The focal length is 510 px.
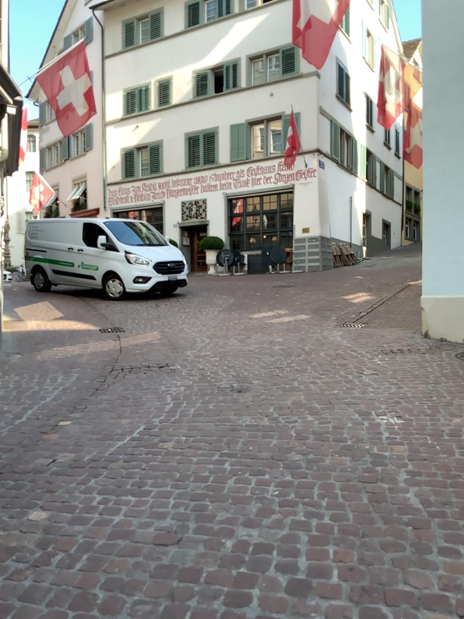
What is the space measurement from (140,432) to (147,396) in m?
0.81

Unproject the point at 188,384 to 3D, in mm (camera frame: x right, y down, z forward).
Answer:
(-401, 692, 4594)

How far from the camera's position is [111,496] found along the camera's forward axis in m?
2.65

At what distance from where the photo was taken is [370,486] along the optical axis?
258 centimetres

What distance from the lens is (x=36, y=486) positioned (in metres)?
2.83

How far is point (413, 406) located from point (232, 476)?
5.41 feet

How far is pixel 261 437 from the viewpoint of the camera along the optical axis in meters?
3.30

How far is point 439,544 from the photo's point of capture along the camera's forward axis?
2.08 m

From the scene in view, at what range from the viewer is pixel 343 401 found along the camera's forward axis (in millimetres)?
3918

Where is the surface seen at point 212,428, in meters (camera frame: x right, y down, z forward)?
(-0.14, 0.83, 3.52)

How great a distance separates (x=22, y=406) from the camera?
13.6ft

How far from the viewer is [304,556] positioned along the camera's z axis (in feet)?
6.73

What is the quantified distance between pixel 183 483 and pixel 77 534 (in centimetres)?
61

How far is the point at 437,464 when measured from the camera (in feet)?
9.18

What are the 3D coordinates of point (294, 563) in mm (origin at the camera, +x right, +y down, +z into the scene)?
(244, 1010, 2012)

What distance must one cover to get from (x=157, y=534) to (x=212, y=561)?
0.33m
